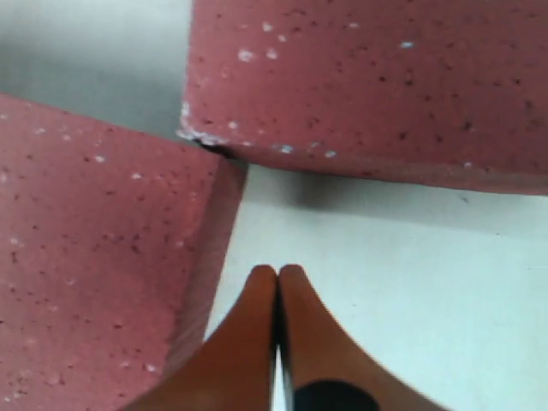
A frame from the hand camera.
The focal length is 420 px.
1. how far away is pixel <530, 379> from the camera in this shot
14 cm
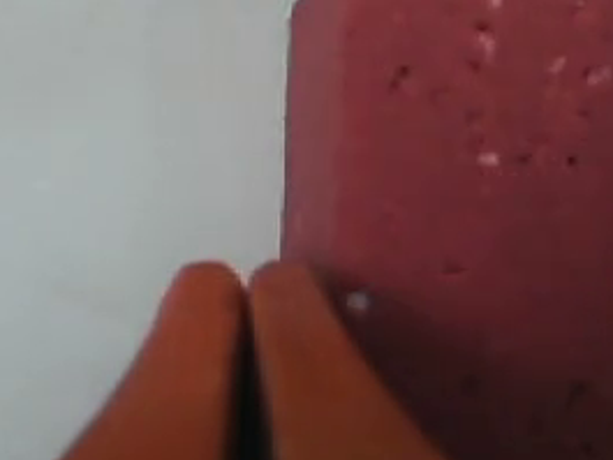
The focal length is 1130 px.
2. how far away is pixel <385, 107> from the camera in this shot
12 cm
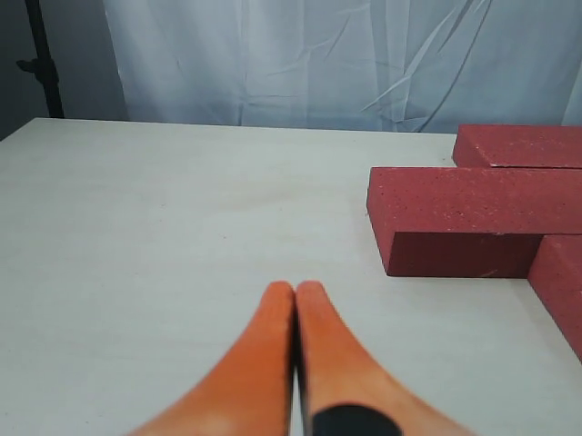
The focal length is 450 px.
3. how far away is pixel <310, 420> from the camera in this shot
6 cm
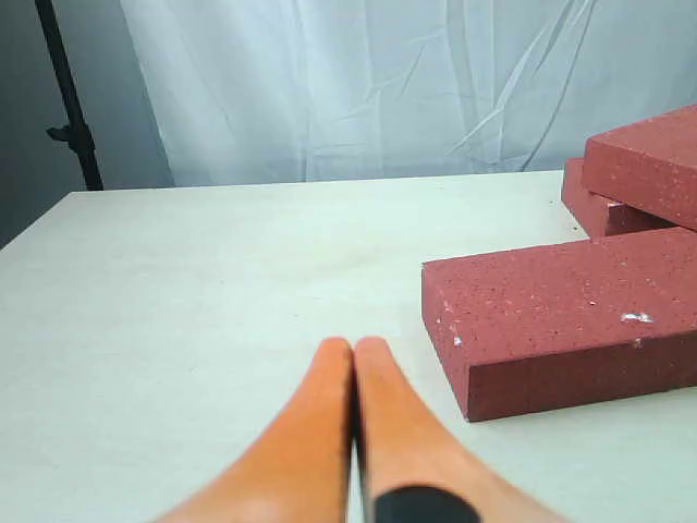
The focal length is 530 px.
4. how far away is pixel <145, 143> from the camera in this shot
76 cm
